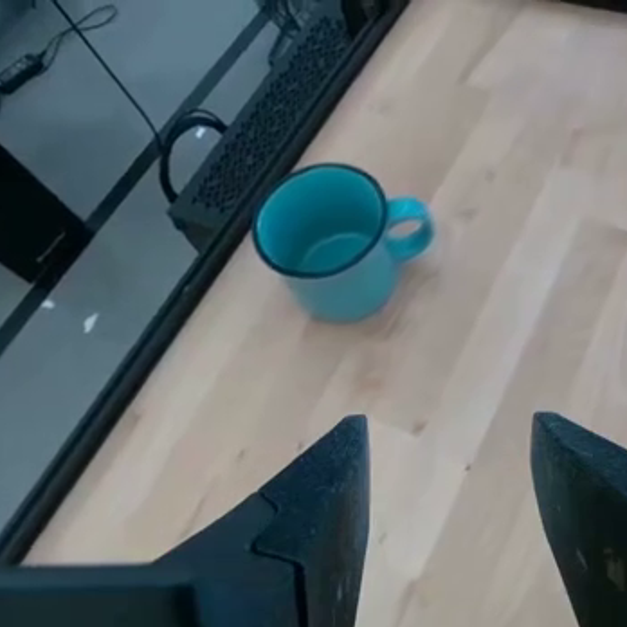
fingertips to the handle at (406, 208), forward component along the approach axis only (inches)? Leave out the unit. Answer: 15.4
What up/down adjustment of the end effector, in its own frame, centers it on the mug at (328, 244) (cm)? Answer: down by 5.4
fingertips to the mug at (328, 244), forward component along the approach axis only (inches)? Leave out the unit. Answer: 17.1
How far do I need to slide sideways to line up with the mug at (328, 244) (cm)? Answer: left by 7.0
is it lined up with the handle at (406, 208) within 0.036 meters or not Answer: yes
